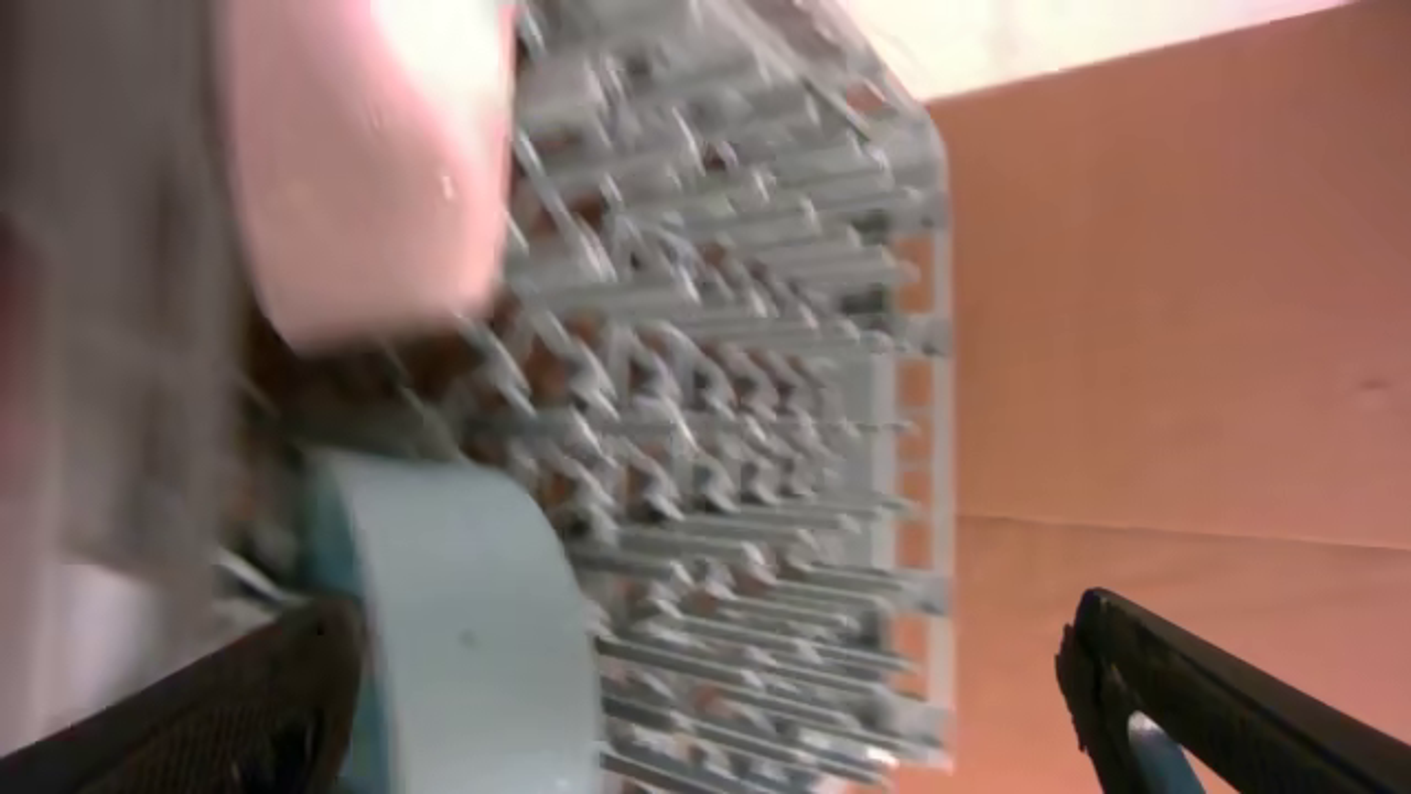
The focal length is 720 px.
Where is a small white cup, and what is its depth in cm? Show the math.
Position in the image: (351, 153)
Edges: (230, 172), (508, 172)
Size in the image = 508 - 230 = 278 px
Physical size ≈ 5.4 cm
Distance = focal length * physical size / size in the image = 720 * 5.4 / 278 = 14.0 cm
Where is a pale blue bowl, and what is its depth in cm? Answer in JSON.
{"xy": [461, 640], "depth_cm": 14.1}
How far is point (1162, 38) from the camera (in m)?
0.583
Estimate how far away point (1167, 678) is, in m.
0.076
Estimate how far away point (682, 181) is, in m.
0.395
